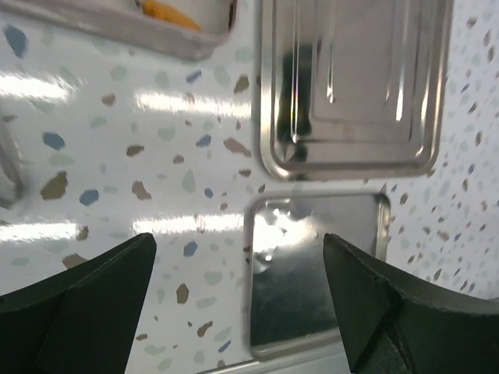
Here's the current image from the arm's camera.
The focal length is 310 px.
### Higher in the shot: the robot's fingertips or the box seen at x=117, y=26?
In the shot, the box seen at x=117, y=26 appears higher than the robot's fingertips.

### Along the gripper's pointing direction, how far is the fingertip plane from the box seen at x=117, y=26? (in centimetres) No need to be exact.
Estimated 16 centimetres.

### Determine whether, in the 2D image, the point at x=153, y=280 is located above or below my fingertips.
In the 2D image, the point at x=153, y=280 is below the fingertips.

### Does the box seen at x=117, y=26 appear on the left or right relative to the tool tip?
Left, no doubt.

